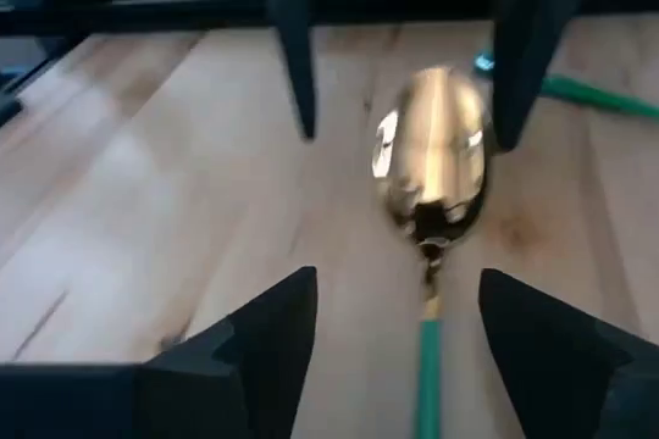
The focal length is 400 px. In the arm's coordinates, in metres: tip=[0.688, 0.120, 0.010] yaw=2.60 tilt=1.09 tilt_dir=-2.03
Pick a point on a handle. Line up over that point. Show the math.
Handle: at (430, 378)
Where the gripper would land: (406, 306)
Offset right in the image: about 0.005 m
Offset up in the image: about -0.022 m
Image right, in the arm's axes = (cos(yaw), sin(yaw)) = (cos(2.60), sin(2.60)) = (-0.857, 0.516)
Image up, in the arm's axes = (-sin(yaw), cos(yaw)) = (-0.516, -0.857)
Move = offset right * image right + offset up * image up = 0.005 * (-0.857, 0.516) + (-0.022) * (-0.516, -0.857) = (0.007, 0.021) m
New position = tip + move = (0.688, 0.120) + (0.007, 0.021) = (0.695, 0.141) m
Distance to move = sqrt(0.007^2 + 0.021^2) = 0.022 m
Already lined up (within 0.02 m)? 0.022 >= 0.02, so no
